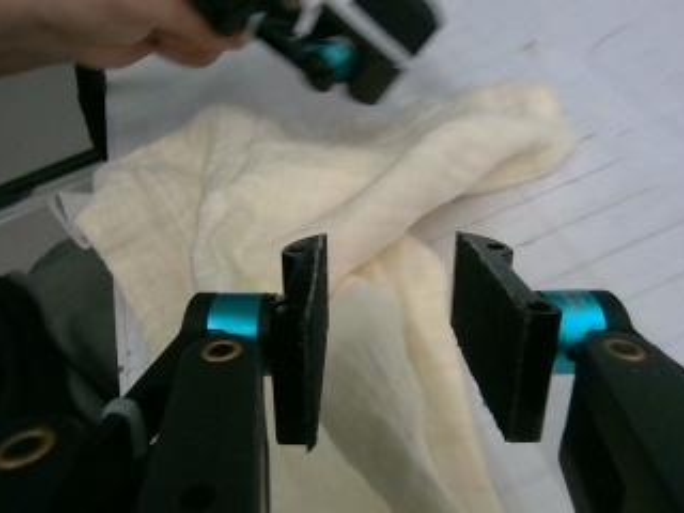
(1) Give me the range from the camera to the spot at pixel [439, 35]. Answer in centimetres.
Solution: 29.0
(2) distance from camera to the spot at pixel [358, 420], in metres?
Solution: 0.161
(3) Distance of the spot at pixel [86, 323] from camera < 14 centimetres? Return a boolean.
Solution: false
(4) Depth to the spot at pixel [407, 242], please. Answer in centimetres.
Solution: 20.2
